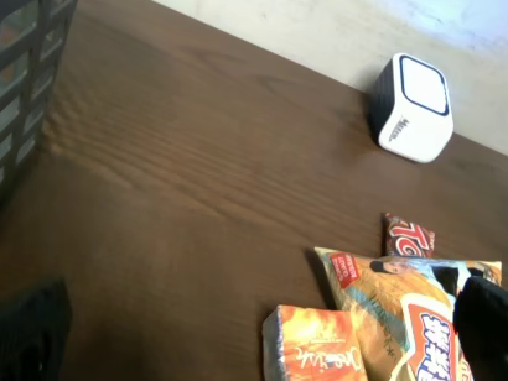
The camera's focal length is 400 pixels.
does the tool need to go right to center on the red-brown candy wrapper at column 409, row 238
yes
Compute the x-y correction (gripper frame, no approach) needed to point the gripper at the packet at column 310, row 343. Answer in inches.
right by 1.2 inches, then down by 4.7 inches
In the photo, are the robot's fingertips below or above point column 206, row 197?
below
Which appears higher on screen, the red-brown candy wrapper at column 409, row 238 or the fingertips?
the red-brown candy wrapper at column 409, row 238
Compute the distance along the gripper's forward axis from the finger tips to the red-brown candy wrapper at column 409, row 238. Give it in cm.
23.0 centimeters
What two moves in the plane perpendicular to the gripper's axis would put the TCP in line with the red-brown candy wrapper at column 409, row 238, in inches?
right by 5.5 inches, then down by 6.2 inches
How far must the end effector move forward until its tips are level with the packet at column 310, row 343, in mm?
86 millimeters
